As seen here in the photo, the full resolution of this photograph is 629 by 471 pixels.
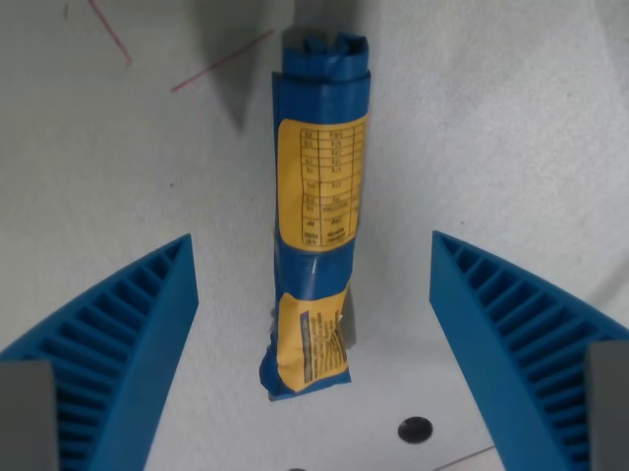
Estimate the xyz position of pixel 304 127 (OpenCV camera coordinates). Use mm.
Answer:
(-5, -40, 205)

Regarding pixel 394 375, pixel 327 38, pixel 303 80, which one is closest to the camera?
pixel 303 80

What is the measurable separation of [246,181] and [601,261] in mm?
164

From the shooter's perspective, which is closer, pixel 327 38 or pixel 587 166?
pixel 327 38

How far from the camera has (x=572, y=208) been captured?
259 millimetres

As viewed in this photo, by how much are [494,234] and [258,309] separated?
11.2 cm

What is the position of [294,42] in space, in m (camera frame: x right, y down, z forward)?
(-0.009, -0.075, 0.224)

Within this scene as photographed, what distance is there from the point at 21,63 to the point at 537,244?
8.79 inches

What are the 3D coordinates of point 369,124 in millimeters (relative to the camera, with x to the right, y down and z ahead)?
(21, -47, 239)

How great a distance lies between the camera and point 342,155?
20.8 centimetres

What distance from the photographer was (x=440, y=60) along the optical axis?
9.01 inches

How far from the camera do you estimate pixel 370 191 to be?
25.2 cm

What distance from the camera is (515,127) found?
242 millimetres

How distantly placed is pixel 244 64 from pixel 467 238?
0.12 m

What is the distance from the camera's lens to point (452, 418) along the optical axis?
0.31 m

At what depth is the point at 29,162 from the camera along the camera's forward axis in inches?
9.48

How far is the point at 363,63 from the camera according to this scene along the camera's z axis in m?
0.20

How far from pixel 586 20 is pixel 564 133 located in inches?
1.72

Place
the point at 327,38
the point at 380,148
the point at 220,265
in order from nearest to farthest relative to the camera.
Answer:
the point at 327,38, the point at 380,148, the point at 220,265

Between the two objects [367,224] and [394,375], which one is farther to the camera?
[394,375]

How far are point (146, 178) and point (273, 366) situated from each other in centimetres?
9.6

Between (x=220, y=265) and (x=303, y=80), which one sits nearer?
(x=303, y=80)

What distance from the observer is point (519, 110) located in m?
0.24
